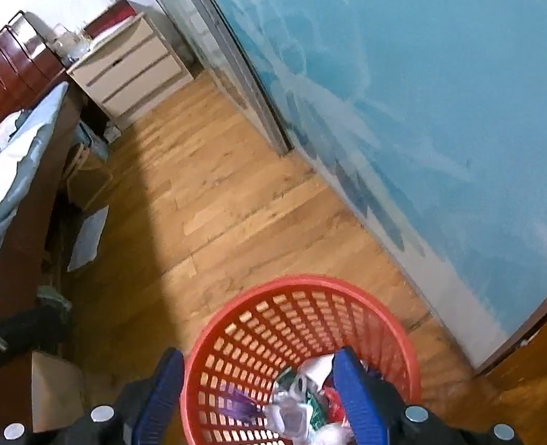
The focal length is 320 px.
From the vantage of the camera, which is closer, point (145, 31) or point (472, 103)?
point (472, 103)

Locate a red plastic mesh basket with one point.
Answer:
[299, 390]

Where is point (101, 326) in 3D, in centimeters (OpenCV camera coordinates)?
(-50.8, 29.2, 80.6)

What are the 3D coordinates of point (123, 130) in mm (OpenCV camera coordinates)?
(-837, -554, 1632)

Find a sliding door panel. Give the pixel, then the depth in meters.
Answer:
(465, 89), 0.178 meters

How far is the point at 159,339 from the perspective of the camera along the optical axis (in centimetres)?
70.3

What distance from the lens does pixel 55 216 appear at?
3.946ft

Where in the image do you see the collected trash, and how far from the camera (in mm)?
[310,416], 423 mm

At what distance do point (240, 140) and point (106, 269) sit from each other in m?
0.623

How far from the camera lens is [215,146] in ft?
3.623

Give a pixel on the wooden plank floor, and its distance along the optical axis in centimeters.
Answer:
(237,208), 86.3 centimeters

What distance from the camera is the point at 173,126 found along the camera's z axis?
1357mm

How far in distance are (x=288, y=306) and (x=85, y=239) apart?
3.426 ft

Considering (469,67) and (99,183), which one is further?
(99,183)

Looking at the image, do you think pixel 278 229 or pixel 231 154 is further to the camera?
pixel 231 154

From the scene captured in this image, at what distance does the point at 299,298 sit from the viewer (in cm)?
38.3

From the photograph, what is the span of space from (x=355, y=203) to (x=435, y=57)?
47.4 cm

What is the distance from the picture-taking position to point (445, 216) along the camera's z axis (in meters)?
0.312

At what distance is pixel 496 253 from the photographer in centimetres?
24.1

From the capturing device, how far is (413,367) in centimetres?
25.7

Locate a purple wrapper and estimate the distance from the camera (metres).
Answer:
[240,406], 0.399 metres

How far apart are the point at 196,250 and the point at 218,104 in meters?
0.762
